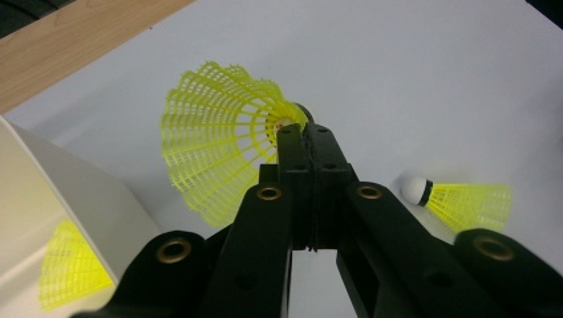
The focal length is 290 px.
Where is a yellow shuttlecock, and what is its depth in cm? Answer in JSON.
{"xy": [75, 276], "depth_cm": 20.7}
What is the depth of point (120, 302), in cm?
5.0
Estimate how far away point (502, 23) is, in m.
0.363
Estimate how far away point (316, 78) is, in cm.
31.8
